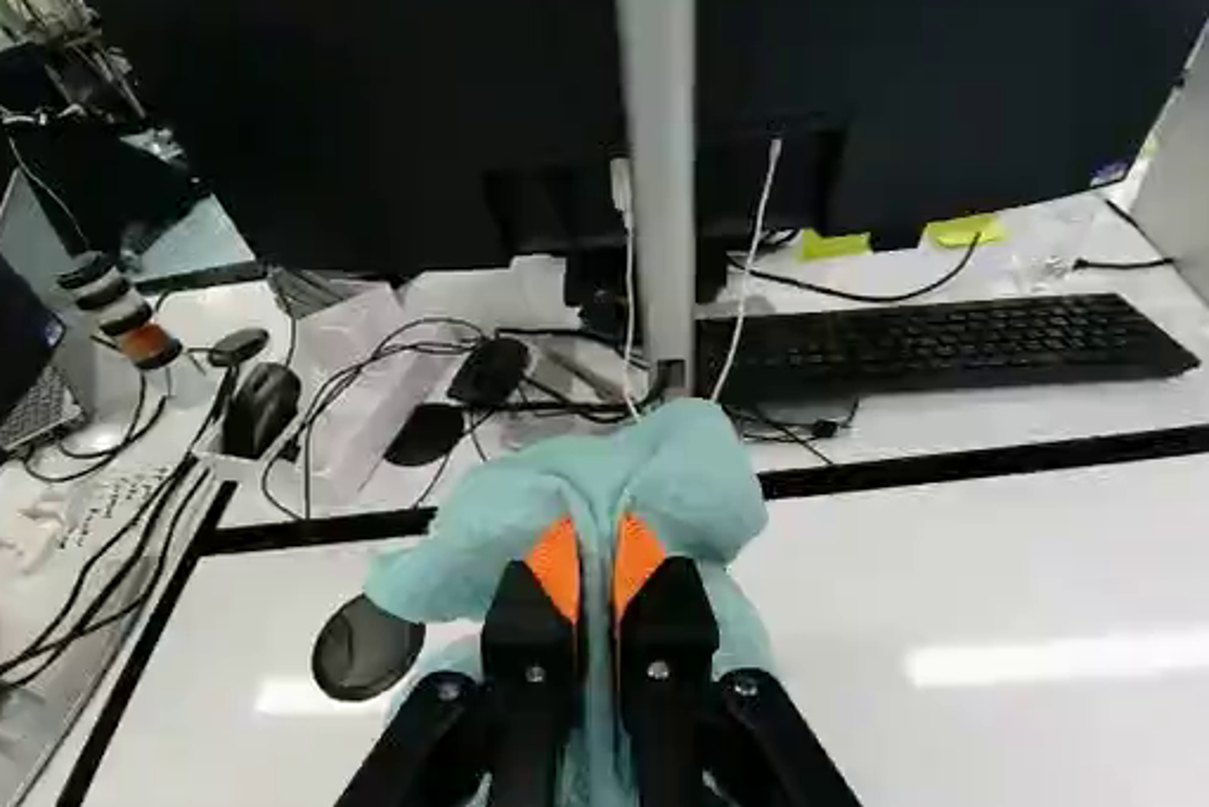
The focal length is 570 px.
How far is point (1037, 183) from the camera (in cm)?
45.9
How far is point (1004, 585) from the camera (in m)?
0.40
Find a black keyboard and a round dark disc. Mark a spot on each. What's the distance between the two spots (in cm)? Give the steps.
Black keyboard: pixel (947, 349), depth ≈ 52.2 cm
Round dark disc: pixel (365, 649), depth ≈ 42.4 cm
Offset across the image ≈ 55.4 cm
Depth offset = 52.2 - 42.4 = 9.8 cm
Total distance = sqrt(offset across the image^2 + depth offset^2) = sqrt(55.4^2 + 9.8^2) = 56.3 cm
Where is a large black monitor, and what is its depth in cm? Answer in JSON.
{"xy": [358, 46], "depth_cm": 36.7}
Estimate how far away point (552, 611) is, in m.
0.13
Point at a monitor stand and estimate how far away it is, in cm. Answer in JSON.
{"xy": [658, 119], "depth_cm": 31.5}
